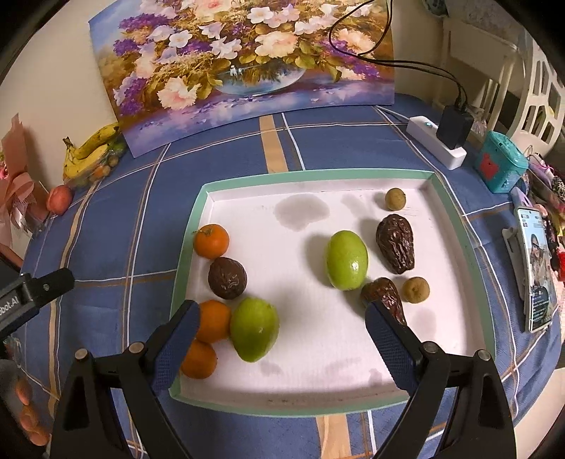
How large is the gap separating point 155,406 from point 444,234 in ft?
0.926

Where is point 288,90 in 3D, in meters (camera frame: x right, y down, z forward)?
(0.013, -0.286, 0.334)

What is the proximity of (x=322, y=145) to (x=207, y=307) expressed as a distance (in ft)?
0.857

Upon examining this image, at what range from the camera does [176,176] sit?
11.90 inches

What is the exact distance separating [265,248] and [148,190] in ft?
0.762

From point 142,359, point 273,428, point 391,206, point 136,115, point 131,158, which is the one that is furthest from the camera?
point 131,158

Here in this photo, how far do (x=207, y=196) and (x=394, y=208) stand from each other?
0.712ft

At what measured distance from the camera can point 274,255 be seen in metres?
0.214

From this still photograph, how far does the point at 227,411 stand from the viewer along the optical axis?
0.121 metres

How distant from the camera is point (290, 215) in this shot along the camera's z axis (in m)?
0.236

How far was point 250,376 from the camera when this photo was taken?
0.159 metres

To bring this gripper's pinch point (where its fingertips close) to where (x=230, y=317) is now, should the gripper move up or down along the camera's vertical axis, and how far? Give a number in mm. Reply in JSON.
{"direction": "down", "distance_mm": 24}

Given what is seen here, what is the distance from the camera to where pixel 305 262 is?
207 millimetres

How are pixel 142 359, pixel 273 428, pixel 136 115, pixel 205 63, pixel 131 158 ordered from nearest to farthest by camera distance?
pixel 142 359 → pixel 273 428 → pixel 205 63 → pixel 136 115 → pixel 131 158

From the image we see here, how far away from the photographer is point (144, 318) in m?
0.196

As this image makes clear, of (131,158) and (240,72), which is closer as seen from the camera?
(240,72)

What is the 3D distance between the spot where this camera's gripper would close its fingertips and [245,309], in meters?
0.043

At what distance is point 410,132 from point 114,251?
52.3 centimetres

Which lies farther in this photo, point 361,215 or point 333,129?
point 333,129

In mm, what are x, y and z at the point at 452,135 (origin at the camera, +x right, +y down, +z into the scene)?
(259, -163, 220)

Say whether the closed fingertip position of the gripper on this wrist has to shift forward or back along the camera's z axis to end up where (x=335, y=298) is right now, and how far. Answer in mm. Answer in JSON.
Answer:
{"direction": "forward", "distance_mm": 56}

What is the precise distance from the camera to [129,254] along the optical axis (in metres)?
0.242

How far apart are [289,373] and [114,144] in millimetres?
556

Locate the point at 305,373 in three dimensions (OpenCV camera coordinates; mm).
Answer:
(20, 108, 156)

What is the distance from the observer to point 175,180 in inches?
11.66

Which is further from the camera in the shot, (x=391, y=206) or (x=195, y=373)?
(x=391, y=206)

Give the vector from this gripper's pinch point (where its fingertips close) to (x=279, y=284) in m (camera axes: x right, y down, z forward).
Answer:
(-0.003, 0.002, 0.069)
